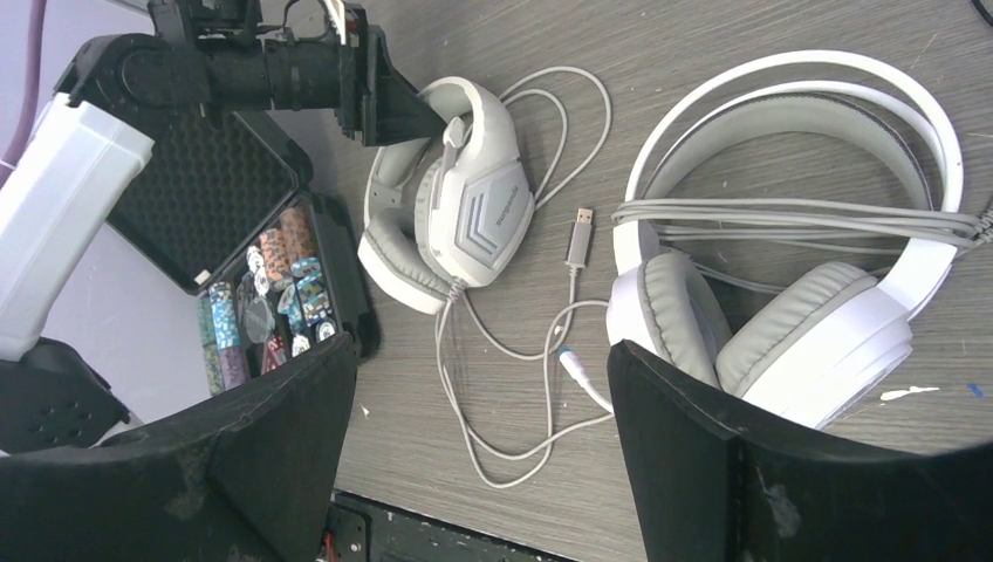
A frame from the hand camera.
> Pretend the robot grabs the white headset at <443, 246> and brings it to the grey ear cushion at <836, 281>. Does the gripper carry it left or right in the frame?
right
> Which way does the grey ear cushion at <836, 281> need to move relative to the camera to reach the white headset, farther or closer?
farther
